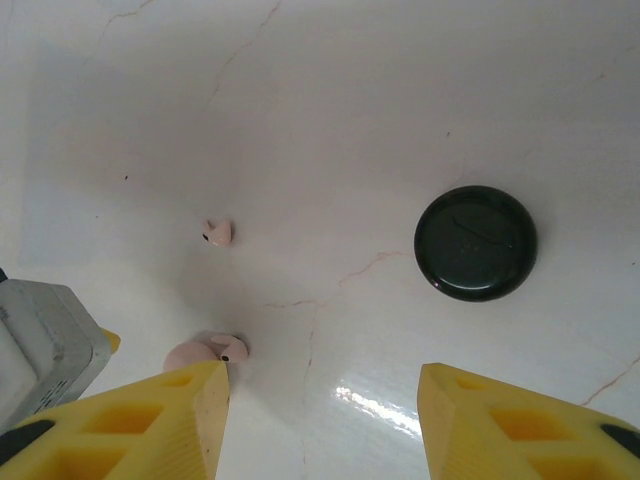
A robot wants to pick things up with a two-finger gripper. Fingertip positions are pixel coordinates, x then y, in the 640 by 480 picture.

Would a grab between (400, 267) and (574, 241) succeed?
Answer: Yes

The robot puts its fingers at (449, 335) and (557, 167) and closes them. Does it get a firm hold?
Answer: Yes

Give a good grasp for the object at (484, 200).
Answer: [[470, 163], [482, 323]]

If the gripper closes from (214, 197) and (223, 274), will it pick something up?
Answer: Yes

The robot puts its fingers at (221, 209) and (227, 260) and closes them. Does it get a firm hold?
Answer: Yes

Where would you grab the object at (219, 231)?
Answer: [[210, 266], [238, 196]]

